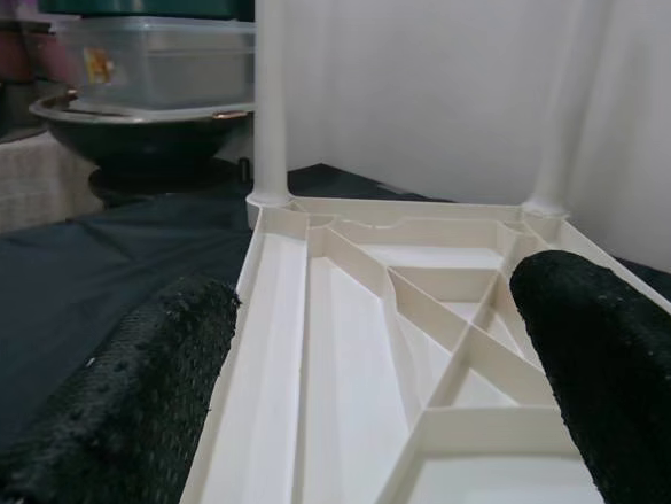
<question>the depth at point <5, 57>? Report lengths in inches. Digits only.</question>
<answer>35.1</answer>
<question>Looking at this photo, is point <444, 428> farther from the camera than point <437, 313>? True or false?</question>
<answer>false</answer>
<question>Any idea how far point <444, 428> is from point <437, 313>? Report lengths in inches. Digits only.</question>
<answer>4.3</answer>
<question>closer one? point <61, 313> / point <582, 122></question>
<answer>point <61, 313></answer>
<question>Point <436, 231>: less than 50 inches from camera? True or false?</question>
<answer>true</answer>
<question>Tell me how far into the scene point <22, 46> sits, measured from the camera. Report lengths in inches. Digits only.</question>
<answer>35.7</answer>
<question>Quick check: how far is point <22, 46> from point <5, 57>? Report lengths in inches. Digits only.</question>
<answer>1.5</answer>
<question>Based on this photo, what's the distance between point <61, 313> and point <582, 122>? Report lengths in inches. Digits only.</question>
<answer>20.7</answer>
